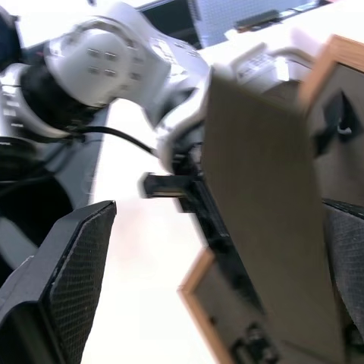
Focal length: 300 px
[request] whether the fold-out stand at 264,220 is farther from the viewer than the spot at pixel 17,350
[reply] yes
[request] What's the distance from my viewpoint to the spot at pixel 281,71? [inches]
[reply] around 6 in
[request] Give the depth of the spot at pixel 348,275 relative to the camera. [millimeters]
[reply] around 80 mm
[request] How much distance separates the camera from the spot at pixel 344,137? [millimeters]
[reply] around 122 mm
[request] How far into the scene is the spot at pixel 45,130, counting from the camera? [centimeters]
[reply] around 25 cm
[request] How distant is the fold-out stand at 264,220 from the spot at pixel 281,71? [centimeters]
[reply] around 9 cm
